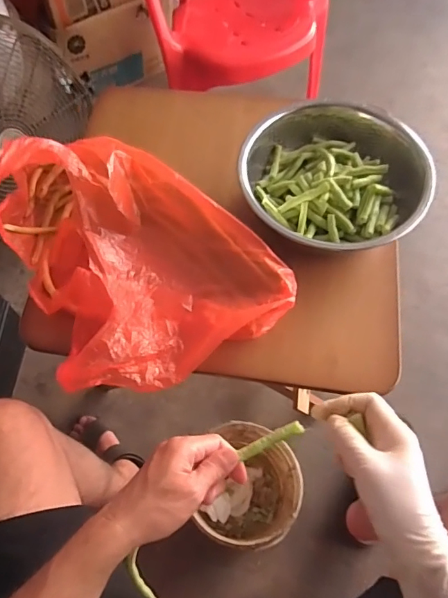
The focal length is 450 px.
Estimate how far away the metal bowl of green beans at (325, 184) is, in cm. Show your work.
Edge pixels: (238, 176), (436, 176)
True size ≈ 25.7 cm
Size in pixels = 436 - 238 = 198 px
Depth = focal length · true size / size in pixels = 450 · 25.7 / 198 = 58.4 cm
